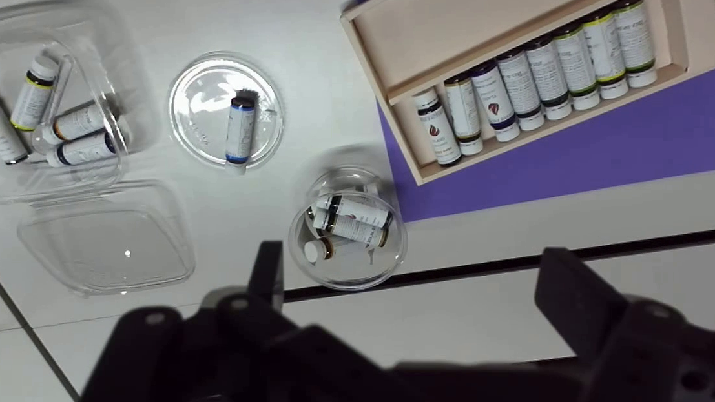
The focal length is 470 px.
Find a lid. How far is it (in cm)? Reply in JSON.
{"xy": [107, 241], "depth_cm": 57.7}
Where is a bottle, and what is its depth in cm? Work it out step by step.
Pixel: (429, 106)
Edges: (422, 91), (452, 164)
Apparent size = sqrt((452 - 422)^2 + (164 - 91)^2) = 79 px
Real size: about 8.0 cm
Distance = focal length * real size / apparent size = 470 * 8.0 / 79 = 47.6 cm
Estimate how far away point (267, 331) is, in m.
0.102
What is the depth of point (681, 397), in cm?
11.7
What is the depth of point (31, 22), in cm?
45.2
